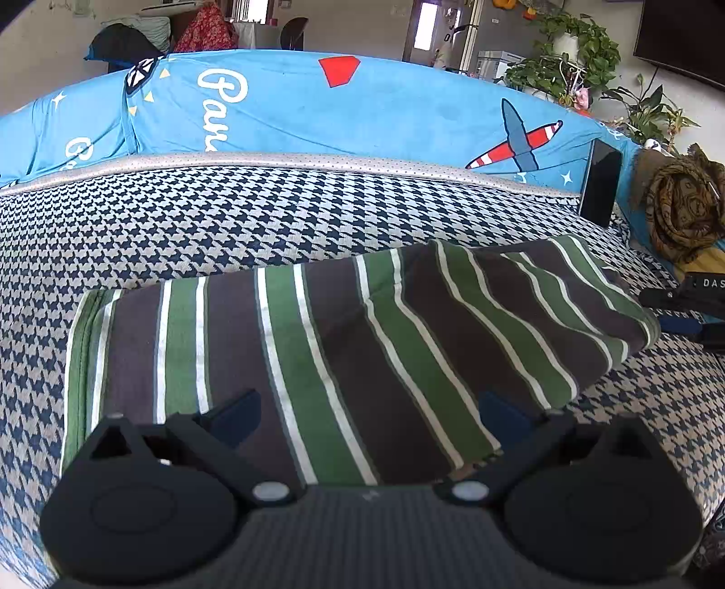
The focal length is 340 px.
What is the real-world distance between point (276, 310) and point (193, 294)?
68 millimetres

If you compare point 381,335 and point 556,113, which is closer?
point 381,335

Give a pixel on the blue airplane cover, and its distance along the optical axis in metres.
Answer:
(385, 109), 0.431 metres

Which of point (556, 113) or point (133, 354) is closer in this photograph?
point (133, 354)

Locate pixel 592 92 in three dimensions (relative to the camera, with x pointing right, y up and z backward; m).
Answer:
(1.024, 1.012, -1.048)

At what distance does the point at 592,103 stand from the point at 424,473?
5.629 ft

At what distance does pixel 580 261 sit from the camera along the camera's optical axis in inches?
12.04

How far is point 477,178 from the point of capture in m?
0.470

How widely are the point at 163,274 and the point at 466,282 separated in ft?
0.865

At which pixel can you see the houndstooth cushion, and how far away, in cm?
[190, 227], 30.6 cm

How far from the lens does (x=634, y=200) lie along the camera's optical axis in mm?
403

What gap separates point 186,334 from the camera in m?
0.210

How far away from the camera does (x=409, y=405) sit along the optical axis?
0.194 meters

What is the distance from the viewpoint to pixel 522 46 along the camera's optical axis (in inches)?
59.06

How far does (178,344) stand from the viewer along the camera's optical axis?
20.3cm

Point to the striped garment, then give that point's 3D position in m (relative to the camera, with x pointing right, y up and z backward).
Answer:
[345,345], at (-0.017, -0.021, -0.221)

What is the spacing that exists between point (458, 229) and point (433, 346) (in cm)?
18.6

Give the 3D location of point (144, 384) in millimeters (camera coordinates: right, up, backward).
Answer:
(-142, -45, -175)

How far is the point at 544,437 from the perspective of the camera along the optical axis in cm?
7.5

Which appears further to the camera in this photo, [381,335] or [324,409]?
[381,335]
